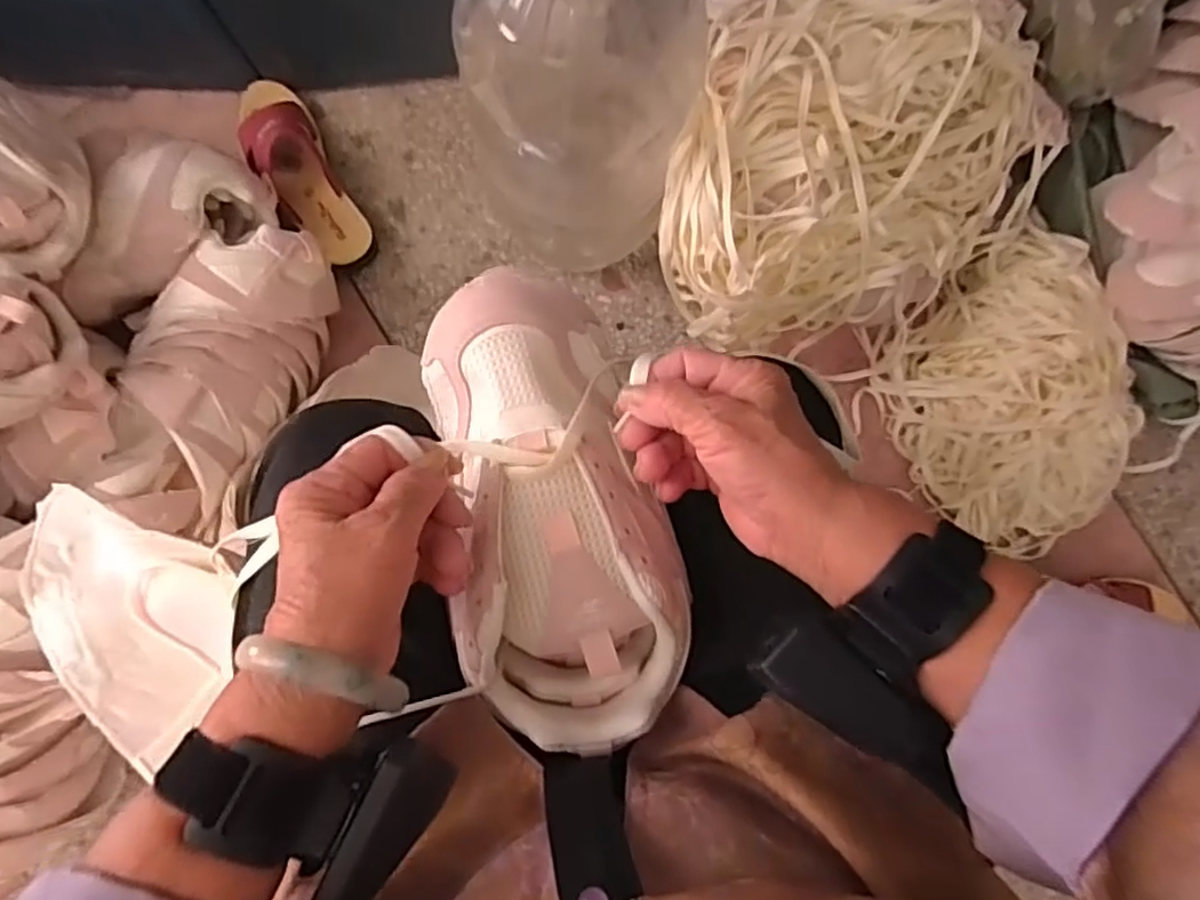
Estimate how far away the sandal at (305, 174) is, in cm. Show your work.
Edge pixels: (250, 83), (347, 266)
Actual size ≈ 22.5 cm
Apparent size = √((347 − 250)² + (266 − 83)²) = 207 px
Focal length ≈ 710 px
Depth = focal length × actual size ÷ apparent size = 710 × 22.5 ÷ 207 = 77.2 cm
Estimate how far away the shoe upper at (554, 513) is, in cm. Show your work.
Edge pixels: (529, 273), (585, 756)
Actual size ≈ 24.8 cm
Apparent size = √((585 − 529)² + (756 − 273)²) = 486 px
Depth = focal length × actual size ÷ apparent size = 710 × 24.8 ÷ 486 = 36.2 cm
